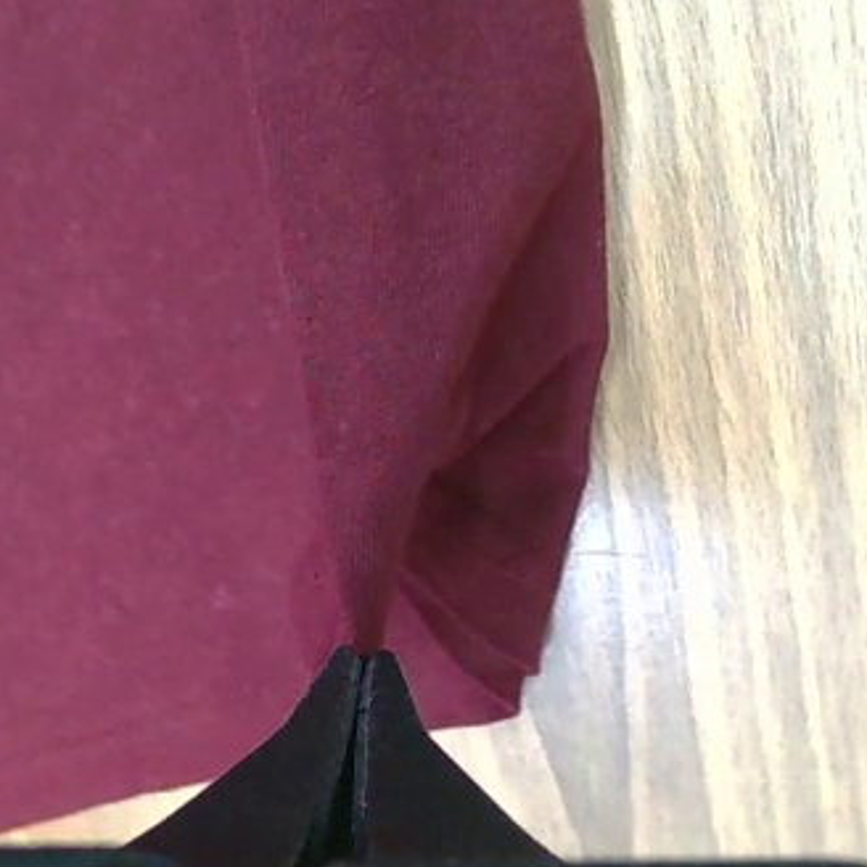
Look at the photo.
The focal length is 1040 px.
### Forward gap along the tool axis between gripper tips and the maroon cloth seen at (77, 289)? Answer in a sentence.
The approach-axis offset between the TCP and the maroon cloth is 9 cm.

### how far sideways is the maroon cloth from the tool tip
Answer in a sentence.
The lateral move that lines the hand up with the maroon cloth is 6 cm left.

